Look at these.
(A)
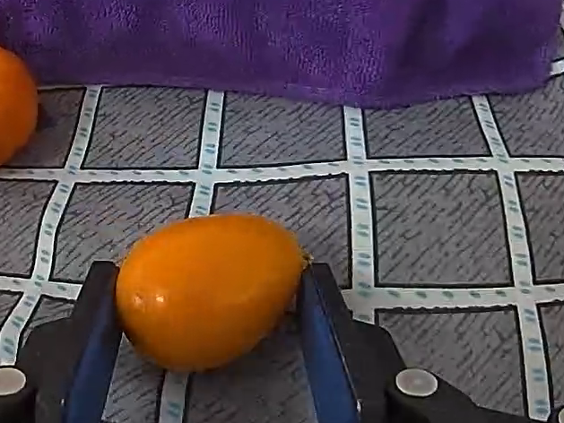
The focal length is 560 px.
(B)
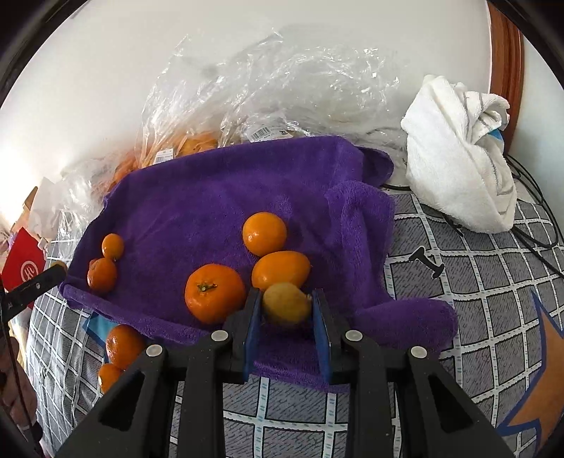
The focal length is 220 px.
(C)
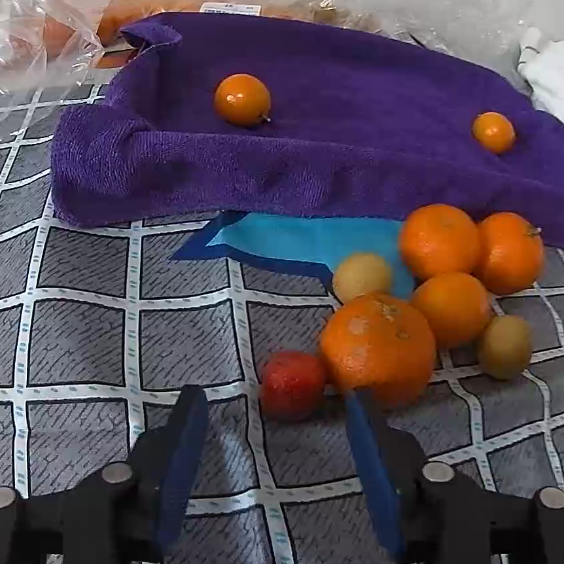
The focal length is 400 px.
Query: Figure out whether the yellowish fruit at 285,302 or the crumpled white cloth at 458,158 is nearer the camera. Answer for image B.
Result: Looking at the crumpled white cloth at 458,158 and the yellowish fruit at 285,302, what sits nearer the lens is the yellowish fruit.
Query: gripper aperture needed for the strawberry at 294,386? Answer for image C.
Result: The estimated width of the strawberry at 294,386 is 21 millimetres.
